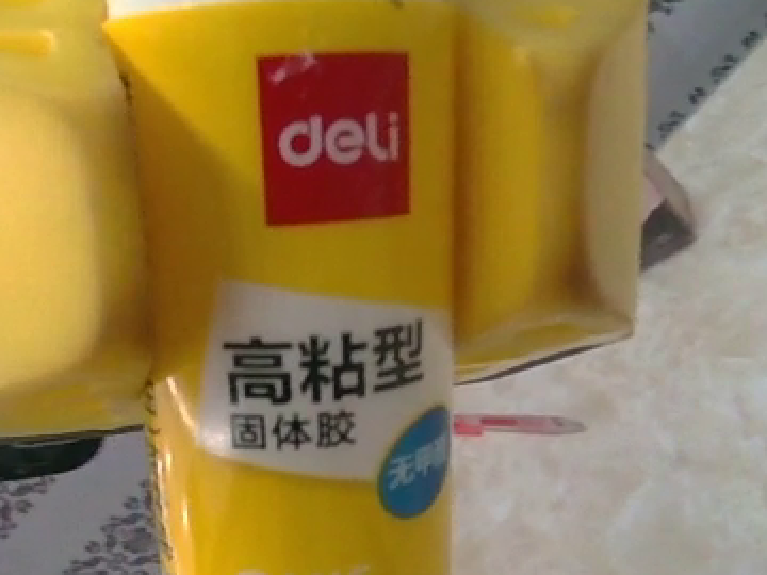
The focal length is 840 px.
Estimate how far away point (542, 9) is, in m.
0.063
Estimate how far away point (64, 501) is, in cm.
76.2
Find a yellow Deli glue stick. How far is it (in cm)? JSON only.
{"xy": [278, 28], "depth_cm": 5.1}
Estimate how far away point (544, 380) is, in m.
0.581
